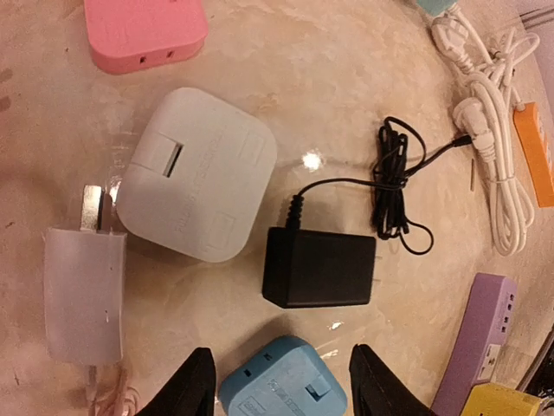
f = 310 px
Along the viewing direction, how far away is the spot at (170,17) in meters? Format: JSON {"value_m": 0.112}
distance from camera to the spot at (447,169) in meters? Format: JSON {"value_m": 0.219}
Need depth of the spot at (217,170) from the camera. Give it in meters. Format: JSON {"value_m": 0.121}
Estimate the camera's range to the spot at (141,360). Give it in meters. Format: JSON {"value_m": 0.118}
